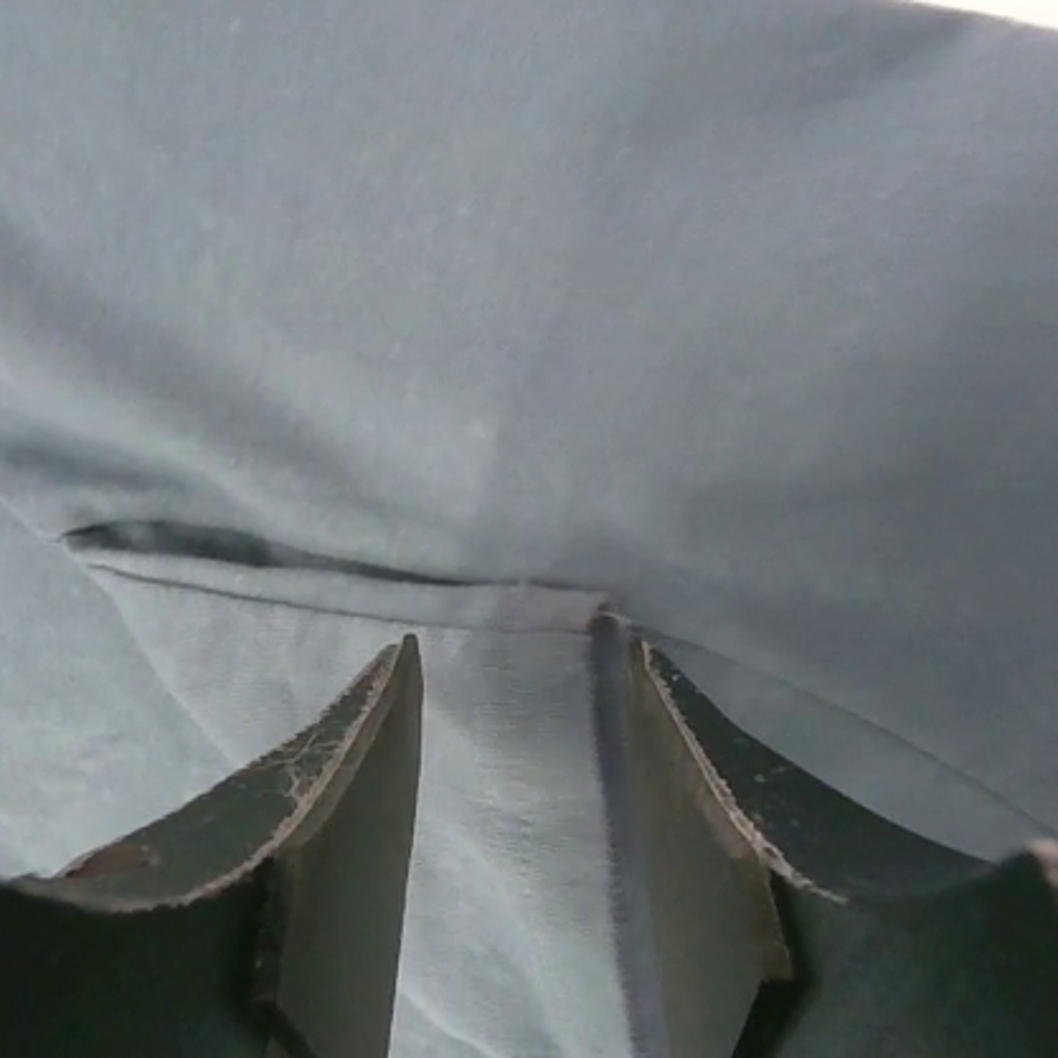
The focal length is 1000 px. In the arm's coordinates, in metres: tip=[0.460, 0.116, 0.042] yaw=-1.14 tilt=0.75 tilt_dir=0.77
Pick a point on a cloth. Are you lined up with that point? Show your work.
Cloth: pixel (237, 305)
Spot straight below the gripper: (558, 637)
Gap right in the image ≈ -0.064 m
Gap up in the image ≈ 0.057 m
Image right, in the arm's axes = (cos(yaw), sin(yaw)) = (cos(-1.14), sin(-1.14)) = (0.418, -0.909)
Image up, in the arm's axes = (-sin(yaw), cos(yaw)) = (0.909, 0.418)
Move = gap right × image right + gap up × image up = -0.064 × (0.418, -0.909) + 0.057 × (0.909, 0.418) = (0.025, 0.082) m
New position = tip + move = (0.460, 0.116) + (0.025, 0.082) = (0.485, 0.198) m
Distance to move = √(0.025² + 0.082²) = 0.086 m
Lined up (within 0.02 m)? 0.086 ≥ 0.02, so no
